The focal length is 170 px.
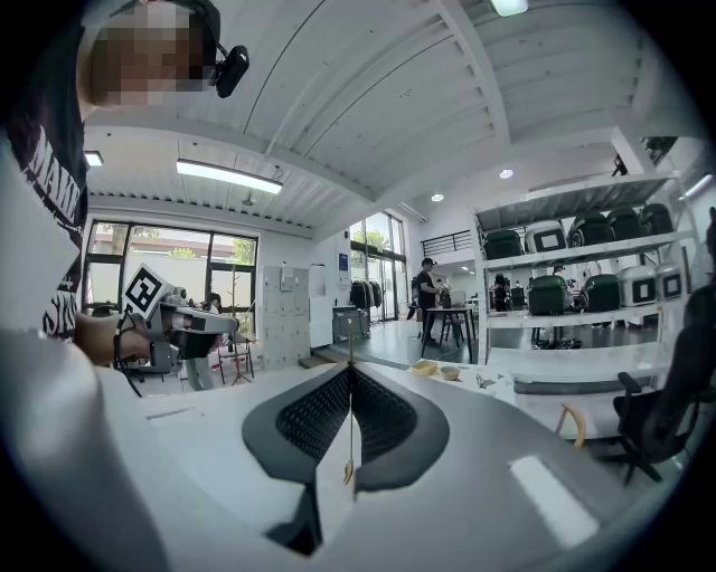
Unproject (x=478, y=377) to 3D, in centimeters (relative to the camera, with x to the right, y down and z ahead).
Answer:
(66.9, 51.7, 73.9)

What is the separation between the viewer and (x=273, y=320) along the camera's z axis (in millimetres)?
2734

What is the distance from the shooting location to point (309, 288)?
10.871 ft

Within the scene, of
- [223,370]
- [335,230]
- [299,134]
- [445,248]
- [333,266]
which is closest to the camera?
[299,134]

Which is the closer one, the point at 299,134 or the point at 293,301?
the point at 299,134

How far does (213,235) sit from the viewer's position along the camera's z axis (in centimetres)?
264.6

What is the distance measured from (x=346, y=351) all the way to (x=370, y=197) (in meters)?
2.635

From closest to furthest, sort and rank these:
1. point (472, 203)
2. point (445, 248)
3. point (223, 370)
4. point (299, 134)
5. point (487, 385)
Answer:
point (487, 385) → point (299, 134) → point (223, 370) → point (472, 203) → point (445, 248)

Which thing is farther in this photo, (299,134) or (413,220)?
(413,220)

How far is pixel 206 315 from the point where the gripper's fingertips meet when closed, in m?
0.249

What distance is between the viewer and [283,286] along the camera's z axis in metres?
2.908

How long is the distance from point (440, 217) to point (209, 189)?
24.965 feet

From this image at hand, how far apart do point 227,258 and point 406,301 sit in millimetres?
5962

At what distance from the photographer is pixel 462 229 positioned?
593.8cm

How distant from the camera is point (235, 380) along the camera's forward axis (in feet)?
6.167

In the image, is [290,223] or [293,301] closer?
[293,301]

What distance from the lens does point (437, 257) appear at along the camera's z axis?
22.403ft

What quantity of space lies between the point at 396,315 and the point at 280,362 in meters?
4.450

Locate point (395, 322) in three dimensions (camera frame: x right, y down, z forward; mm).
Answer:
(1345, 1353, 5633)

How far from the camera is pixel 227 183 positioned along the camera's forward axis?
1.883 m

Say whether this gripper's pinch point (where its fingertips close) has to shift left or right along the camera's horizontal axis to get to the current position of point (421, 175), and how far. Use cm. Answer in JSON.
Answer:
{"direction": "right", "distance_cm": 84.6}

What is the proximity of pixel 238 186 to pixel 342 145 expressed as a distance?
163.1 cm

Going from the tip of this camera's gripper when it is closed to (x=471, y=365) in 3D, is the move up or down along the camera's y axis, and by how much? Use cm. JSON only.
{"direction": "down", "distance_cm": 48.2}

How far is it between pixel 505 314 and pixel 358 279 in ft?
13.476

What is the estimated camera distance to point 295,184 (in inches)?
86.15

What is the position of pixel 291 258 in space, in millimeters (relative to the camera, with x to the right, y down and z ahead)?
(-1418, -534, 3552)

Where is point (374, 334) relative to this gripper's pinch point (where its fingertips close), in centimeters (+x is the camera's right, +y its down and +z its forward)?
(45.2, 122.9, 396.3)
